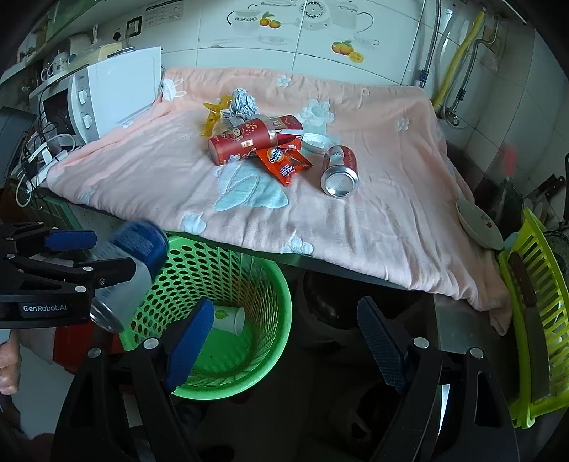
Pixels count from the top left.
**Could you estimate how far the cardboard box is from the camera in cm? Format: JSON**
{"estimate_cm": null}

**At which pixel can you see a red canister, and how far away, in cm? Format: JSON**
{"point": [245, 142], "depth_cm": 36.0}

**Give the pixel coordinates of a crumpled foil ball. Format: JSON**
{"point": [244, 103]}

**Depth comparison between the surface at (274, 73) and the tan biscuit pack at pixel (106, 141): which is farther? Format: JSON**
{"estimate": null}

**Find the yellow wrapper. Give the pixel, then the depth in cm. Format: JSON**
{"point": [213, 117], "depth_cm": 41.7}

